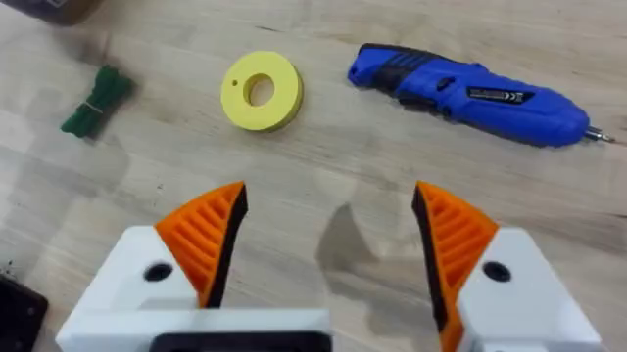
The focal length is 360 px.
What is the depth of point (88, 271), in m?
0.42
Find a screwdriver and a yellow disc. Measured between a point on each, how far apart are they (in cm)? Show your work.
Screwdriver: at (519, 110), depth ~ 29.6 cm
Yellow disc: at (262, 65), depth ~ 38.7 cm
Gap in the image plane ~ 23.6 cm
Depth gap = 38.7 - 29.6 = 9.1 cm
Straight-line distance = sqrt(gap in the image plane**2 + depth gap**2) = sqrt(23.6**2 + 9.1**2) = 25.3 cm
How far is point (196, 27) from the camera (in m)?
0.43
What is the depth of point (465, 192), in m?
0.33
